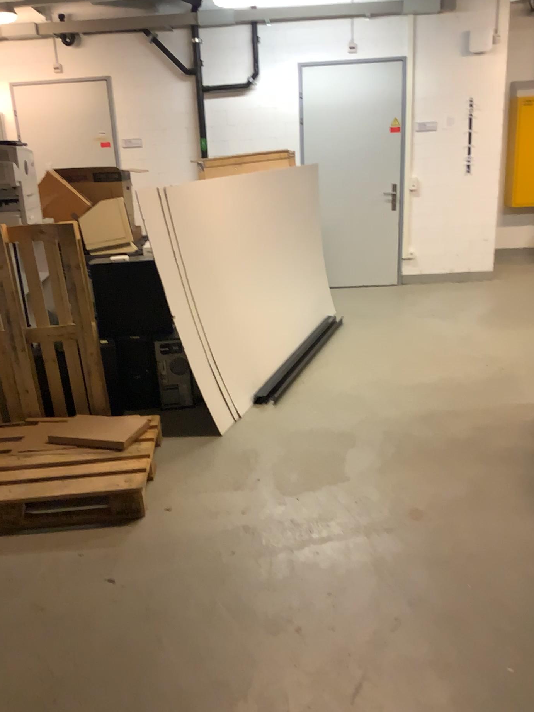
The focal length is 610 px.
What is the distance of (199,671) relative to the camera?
6.20 ft

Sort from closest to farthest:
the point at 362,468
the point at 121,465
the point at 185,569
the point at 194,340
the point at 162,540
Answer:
the point at 185,569 → the point at 162,540 → the point at 121,465 → the point at 362,468 → the point at 194,340

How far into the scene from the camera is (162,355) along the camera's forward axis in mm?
3809

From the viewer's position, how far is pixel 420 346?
472cm

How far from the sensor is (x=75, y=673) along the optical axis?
189cm

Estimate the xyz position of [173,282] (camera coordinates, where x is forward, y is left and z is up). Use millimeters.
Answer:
(3346, 507, 399)

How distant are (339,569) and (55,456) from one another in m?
1.46

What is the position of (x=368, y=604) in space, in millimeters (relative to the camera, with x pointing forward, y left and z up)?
(2112, -345, -848)

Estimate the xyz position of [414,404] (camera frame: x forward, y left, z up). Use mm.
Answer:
(3692, -884, -290)

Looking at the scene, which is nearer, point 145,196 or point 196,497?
point 196,497

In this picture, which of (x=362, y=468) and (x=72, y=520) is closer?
(x=72, y=520)

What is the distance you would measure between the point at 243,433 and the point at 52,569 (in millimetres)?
1342

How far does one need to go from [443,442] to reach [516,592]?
45.1 inches

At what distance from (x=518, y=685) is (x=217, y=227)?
2.96m

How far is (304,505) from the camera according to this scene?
2701 mm

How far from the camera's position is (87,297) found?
338cm

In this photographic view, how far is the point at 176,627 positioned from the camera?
2059 millimetres

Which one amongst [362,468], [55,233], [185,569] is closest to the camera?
[185,569]

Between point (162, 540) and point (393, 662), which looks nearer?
point (393, 662)

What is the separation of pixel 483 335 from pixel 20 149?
3611 mm

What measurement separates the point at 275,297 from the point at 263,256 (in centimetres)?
32

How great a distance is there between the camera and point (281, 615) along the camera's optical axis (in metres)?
2.08

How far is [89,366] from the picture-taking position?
3.53 m
